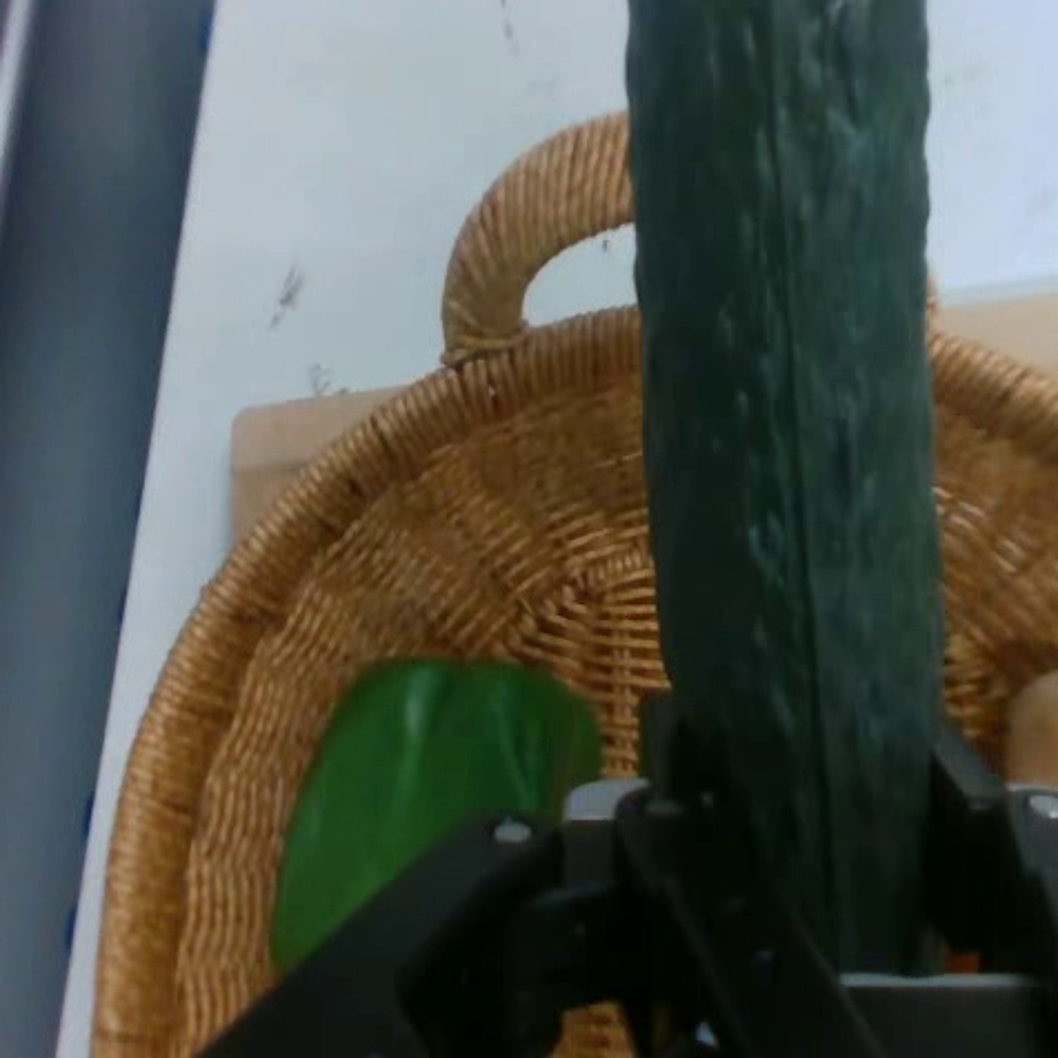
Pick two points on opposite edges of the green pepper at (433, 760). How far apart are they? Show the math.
True size ~ 7.8 cm
Opposite edges: (286, 843), (563, 687)
Size in the image = sqrt((563 - 286)**2 + (843 - 687)**2) = 318 px
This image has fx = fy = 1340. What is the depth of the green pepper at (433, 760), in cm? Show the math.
Depth = focal length * true size / size in the image = 1340 * 7.8 / 318 = 32.9 cm
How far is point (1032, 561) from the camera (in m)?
0.318
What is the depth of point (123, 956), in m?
0.302
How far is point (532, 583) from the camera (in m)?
0.357
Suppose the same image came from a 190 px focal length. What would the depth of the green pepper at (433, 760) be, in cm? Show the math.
Depth = focal length * true size / size in the image = 190 * 7.8 / 318 = 4.7 cm
